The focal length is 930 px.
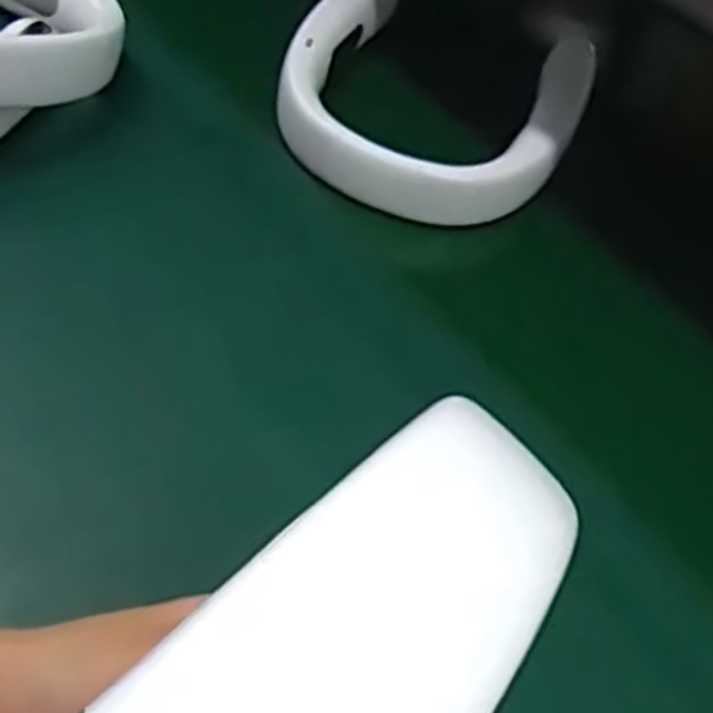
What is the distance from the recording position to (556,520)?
209mm

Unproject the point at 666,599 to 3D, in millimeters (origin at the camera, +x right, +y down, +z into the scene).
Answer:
(166, 132, 550)

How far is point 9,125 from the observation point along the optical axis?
51.8 centimetres

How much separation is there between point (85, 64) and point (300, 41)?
0.152 metres

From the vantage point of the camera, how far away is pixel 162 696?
6.15 inches

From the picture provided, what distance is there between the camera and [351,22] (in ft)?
2.074

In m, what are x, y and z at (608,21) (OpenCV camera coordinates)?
(0.484, -0.660, 1.869)

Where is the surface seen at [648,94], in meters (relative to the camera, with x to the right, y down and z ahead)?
(0.538, -0.497, 1.814)

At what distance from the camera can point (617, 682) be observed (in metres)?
0.534

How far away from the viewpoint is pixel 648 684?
21.02 inches

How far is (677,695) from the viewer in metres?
0.530

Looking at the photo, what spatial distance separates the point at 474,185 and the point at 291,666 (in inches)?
17.45

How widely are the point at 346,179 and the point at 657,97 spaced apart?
1408mm

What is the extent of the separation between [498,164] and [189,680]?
46.1 centimetres

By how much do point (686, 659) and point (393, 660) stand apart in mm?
419

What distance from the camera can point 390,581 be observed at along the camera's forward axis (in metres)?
0.172

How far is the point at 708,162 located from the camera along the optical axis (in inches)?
69.94

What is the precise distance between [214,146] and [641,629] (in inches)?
15.14
